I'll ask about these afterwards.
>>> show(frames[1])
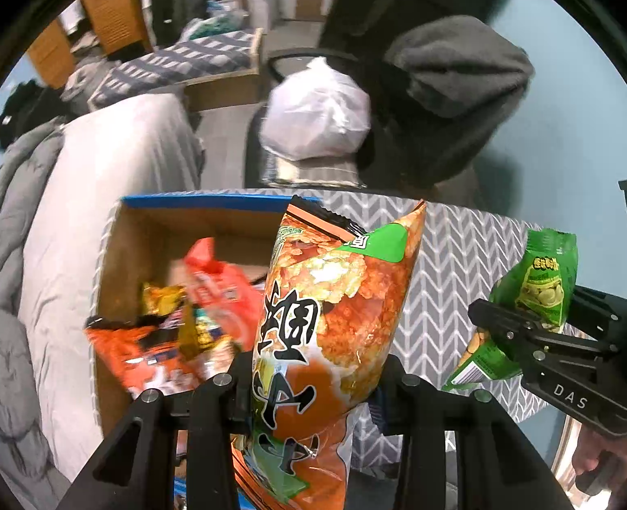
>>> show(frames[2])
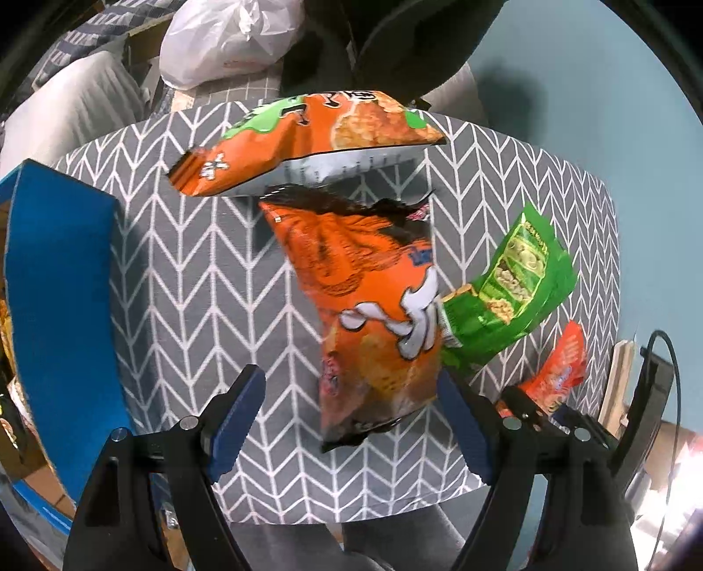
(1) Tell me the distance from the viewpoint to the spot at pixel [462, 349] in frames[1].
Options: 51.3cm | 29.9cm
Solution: 29.9cm
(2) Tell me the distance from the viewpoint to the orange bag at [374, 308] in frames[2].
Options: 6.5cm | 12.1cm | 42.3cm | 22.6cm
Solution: 12.1cm
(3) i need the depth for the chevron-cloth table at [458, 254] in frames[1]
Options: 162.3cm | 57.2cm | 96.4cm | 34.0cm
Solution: 34.0cm
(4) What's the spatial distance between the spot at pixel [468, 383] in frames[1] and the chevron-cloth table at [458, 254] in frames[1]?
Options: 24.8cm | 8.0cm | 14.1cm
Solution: 24.8cm
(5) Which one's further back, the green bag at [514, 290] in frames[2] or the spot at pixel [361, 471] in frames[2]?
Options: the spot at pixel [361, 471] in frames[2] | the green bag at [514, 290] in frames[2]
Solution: the spot at pixel [361, 471] in frames[2]
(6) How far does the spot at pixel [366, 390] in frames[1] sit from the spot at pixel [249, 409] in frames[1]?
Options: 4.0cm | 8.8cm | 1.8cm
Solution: 4.0cm
